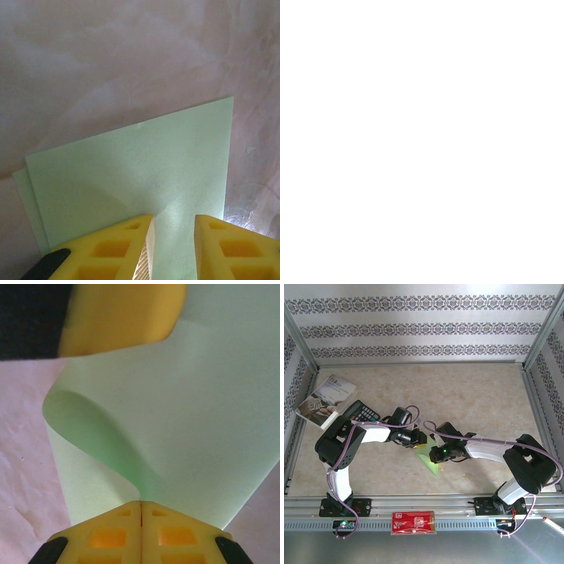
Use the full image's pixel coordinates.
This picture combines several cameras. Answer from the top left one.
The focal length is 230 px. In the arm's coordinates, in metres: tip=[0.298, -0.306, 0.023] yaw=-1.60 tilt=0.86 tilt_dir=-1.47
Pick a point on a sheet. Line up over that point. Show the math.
Sheet: at (135, 169)
Where the gripper would land: (158, 216)
Error right in the image ≈ -0.011 m
Error up in the image ≈ 0.028 m
Image right, in the arm's axes = (cos(yaw), sin(yaw)) = (cos(-1.60), sin(-1.60)) = (-0.029, -1.000)
Image up, in the arm's axes = (-sin(yaw), cos(yaw)) = (1.000, -0.029)
Move = error right · image right + error up · image up = -0.011 · (-0.029, -1.000) + 0.028 · (1.000, -0.029) = (0.028, 0.010) m
Goal = tip + move = (0.298, -0.306) + (0.028, 0.010) = (0.326, -0.296) m
Length of the move = √(0.028² + 0.010²) = 0.030 m
Lined up before moving (within 0.02 m)? 0.030 ≥ 0.02, so no
